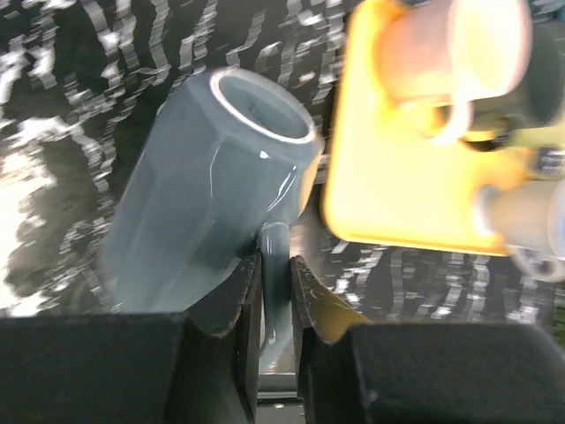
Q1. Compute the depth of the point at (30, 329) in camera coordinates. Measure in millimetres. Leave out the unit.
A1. 33

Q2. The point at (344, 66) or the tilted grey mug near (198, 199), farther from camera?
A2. point at (344, 66)

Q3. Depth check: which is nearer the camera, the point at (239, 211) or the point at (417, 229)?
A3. point at (239, 211)

